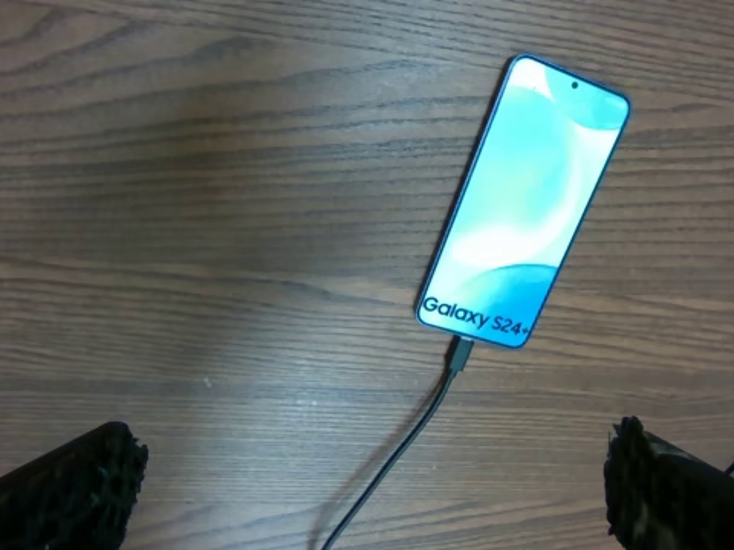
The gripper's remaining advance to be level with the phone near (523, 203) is 205 mm.
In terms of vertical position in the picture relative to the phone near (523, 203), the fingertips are further down.
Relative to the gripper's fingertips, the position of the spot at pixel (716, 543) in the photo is lower.
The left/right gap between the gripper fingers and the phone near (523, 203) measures 82 mm right.
